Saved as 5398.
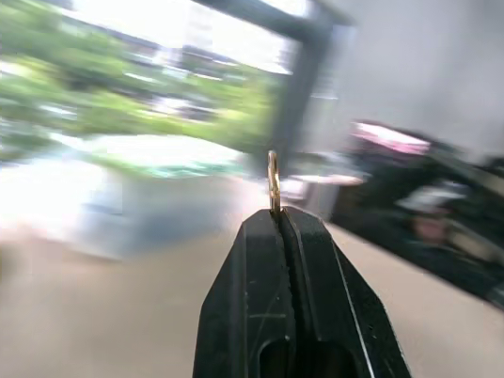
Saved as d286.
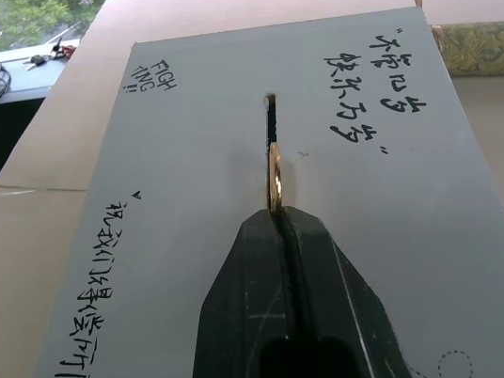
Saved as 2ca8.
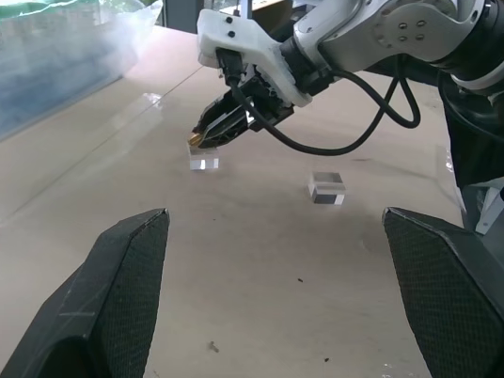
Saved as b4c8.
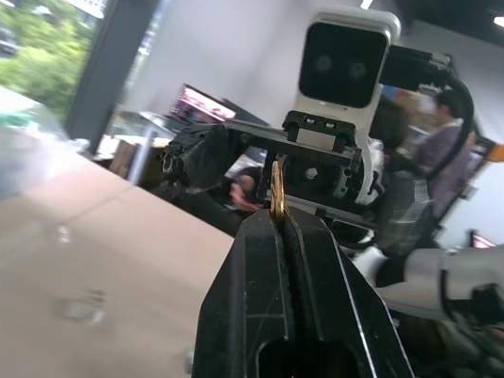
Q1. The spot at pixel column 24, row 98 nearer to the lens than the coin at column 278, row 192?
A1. no

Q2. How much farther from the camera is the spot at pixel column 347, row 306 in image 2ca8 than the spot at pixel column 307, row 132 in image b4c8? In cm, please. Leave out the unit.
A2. 7.9

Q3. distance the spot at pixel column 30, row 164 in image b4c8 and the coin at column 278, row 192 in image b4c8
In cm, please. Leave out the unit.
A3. 49.9

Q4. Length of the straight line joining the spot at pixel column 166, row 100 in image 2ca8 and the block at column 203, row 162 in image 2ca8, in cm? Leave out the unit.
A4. 16.3

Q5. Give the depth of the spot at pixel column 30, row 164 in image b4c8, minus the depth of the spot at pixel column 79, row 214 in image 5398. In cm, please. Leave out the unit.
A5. 7.8

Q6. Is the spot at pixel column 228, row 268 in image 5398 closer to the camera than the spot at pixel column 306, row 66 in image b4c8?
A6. yes

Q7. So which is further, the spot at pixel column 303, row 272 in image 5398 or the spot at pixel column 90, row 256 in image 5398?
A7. spot at pixel column 90, row 256 in image 5398

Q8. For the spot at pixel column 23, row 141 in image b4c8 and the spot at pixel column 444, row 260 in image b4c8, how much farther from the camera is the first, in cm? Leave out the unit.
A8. 14.5

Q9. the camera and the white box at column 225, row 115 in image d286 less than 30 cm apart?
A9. yes

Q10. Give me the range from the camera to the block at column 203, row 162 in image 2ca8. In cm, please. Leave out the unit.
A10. 38.0

